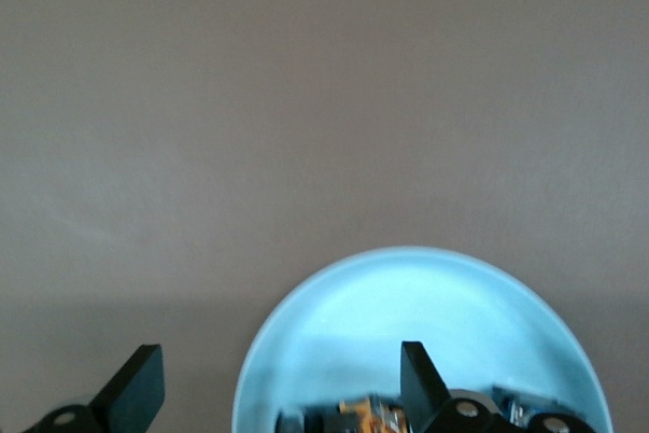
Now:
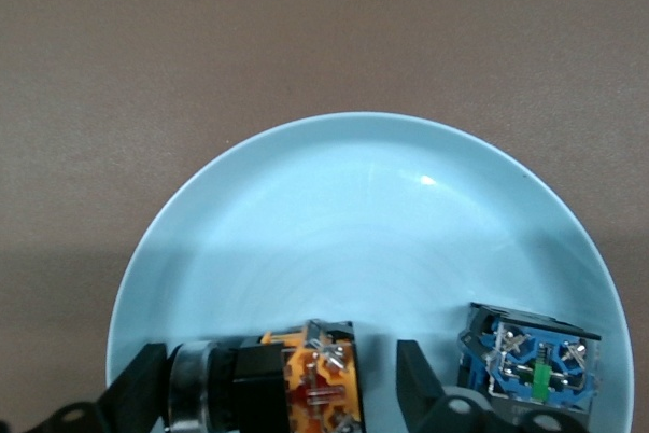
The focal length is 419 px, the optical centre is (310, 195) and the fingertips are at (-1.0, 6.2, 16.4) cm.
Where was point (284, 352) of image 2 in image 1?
[357, 419]
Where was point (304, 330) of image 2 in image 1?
[368, 402]
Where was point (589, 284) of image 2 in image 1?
[579, 376]
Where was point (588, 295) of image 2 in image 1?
[578, 384]
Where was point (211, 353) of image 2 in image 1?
[305, 419]
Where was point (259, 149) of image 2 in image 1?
[340, 270]
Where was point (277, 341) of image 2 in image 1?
[351, 411]
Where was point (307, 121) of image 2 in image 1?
[374, 253]
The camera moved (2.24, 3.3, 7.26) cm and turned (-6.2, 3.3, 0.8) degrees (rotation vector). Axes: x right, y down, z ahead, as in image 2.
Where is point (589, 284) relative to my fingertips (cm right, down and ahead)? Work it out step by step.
Same point in image 1: (579, 376)
Lens distortion: small
Without the rotation = (579, 376) rotated by (6.2, -3.3, -0.8) degrees = (539, 316)
Shift in x = 539 - 589 = -50 px
Pixels from centre = 539 - 310 = 229 px
Depth = (focal length · move right - pixels from centre · move ahead) / shift = (419 · 2.24 - 229 · 7.26) / (-50) = (938.56 - 1662.54) / (-50) = -723.98 / (-50) = 14.5 cm
Right of the camera = (x - centre x) · depth / focal length = (589 - 310) · 14.5 / 419 = 9.7 cm
Down from the camera = (y - centre y) · depth / focal length = (284 - 195) · 14.5 / 419 = 3.1 cm
From the fingertips = (right, down, depth) - fingertips = (9.7, 3.1, 14.5) - (-1.0, 6.2, 16.4) = (10.7, -3.1, -1.9) cm
Between the fingers? no
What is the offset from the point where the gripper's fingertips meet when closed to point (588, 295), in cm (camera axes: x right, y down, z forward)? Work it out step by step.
Same point in image 1: (578, 384)
Lens distortion: small
Without the rotation = (578, 384) rotated by (6.2, -3.3, -0.8) degrees = (538, 323)
Shift in x = 538 - 588 = -50 px
Pixels from centre = 538 - 310 = 228 px
Depth = (focal length · move right - pixels from centre · move ahead) / shift = (419 · 2.24 - 228 · 7.26) / (-50) = (938.56 - 1655.28) / (-50) = -716.72 / (-50) = 14.3 cm
Right of the camera ≈ 9.6 cm
Down from the camera ≈ 3.5 cm
From the fingertips = (right, down, depth) - fingertips = (9.6, 3.5, 14.3) - (-1.0, 6.2, 16.4) = (10.6, -2.7, -2.1) cm
Between the fingers? no
